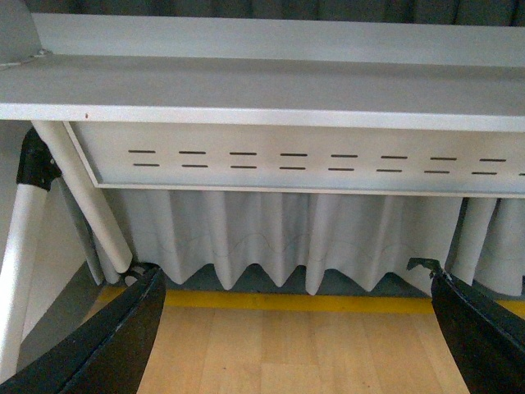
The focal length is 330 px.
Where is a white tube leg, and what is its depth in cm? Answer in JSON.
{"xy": [90, 199], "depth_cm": 61.3}
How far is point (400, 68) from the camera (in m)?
0.584
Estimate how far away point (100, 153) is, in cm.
56.8
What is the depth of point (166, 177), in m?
0.618
